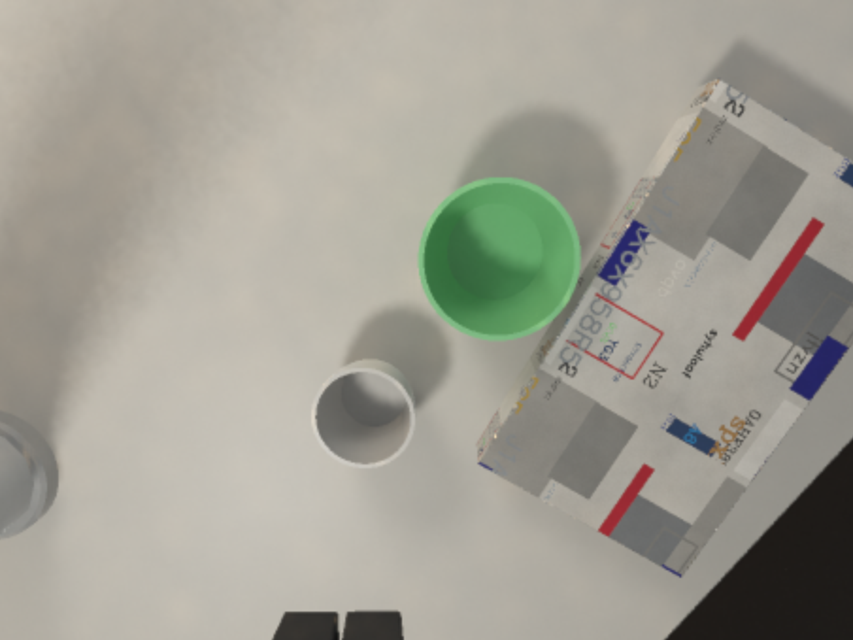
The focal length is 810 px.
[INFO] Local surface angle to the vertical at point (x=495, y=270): 90 degrees
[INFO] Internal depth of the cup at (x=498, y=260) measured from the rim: 6.4 cm
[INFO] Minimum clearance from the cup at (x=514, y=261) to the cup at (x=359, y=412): 4.7 cm
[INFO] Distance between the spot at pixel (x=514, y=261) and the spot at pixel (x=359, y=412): 14.3 cm
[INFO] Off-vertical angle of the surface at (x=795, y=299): 90 degrees
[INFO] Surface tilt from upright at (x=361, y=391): 90 degrees
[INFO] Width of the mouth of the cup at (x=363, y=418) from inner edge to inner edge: 5.7 cm
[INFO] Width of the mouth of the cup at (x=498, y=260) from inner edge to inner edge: 8.3 cm
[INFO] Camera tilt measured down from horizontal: 81 degrees
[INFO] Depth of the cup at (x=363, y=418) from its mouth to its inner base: 5.7 cm
